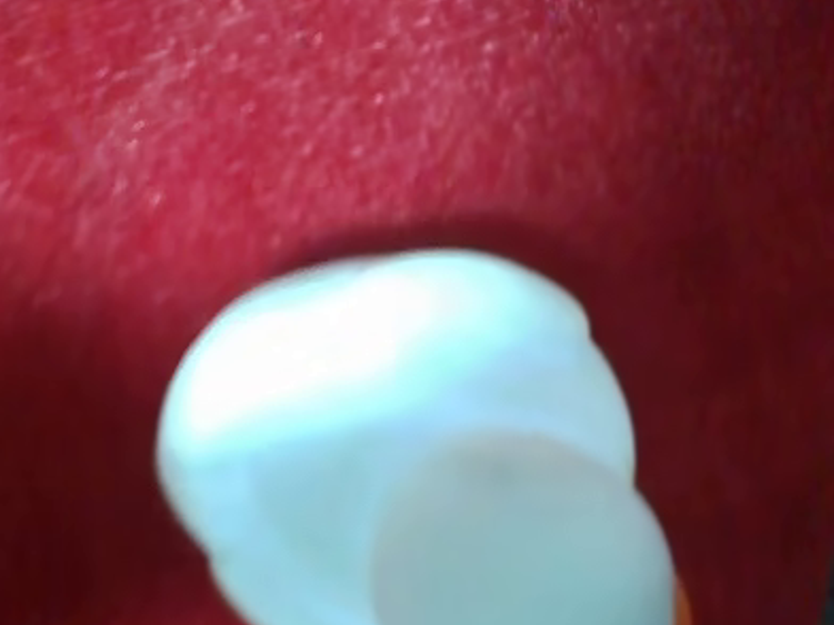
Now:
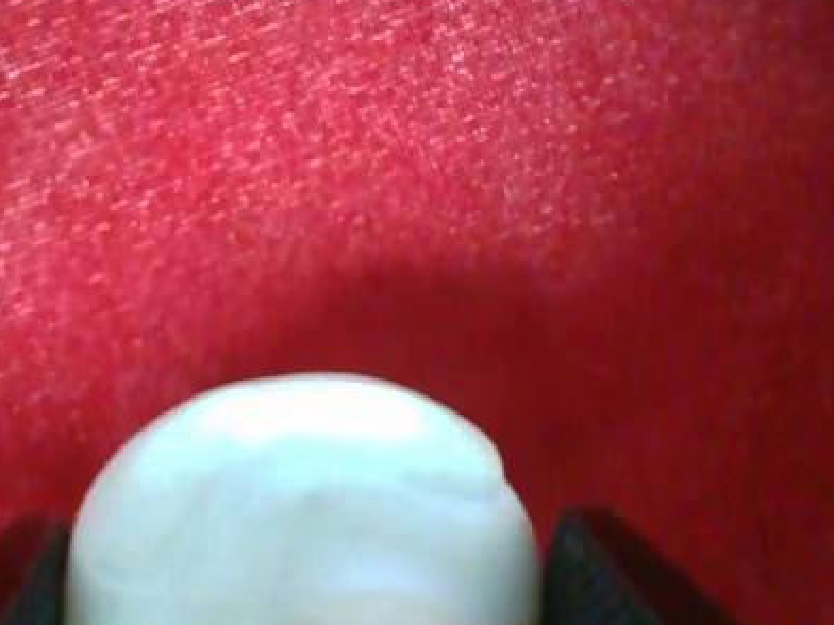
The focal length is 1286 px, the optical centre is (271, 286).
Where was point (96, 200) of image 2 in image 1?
[244, 76]
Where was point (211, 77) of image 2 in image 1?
out of view
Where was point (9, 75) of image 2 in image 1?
out of view
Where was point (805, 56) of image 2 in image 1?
out of view
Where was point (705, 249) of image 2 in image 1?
out of view
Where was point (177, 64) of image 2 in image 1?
out of view
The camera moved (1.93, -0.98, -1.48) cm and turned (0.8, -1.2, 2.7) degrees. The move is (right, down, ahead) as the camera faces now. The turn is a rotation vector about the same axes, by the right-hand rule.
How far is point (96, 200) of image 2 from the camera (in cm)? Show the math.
In image 1: (244, 76)
Lens distortion: small
Corrected for the turn = (244, 76) rotated by (-0.8, 1.2, -2.7) degrees = (262, 95)
Shift in x = 262 - 96 = 166 px
Pixels from centre = 262 - 271 = -9 px
Depth = (focal length × move right - pixels from centre × move ahead) / shift = (1286 × 1.93 - (-9) × (-1.48)) / 166 = (2481.98 - 13.32) / 166 = 2468.66 / 166 = 14.9 cm
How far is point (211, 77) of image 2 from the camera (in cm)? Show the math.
In image 1: out of view, so can't triangulate
Depth by eye ≈ 14.7 cm
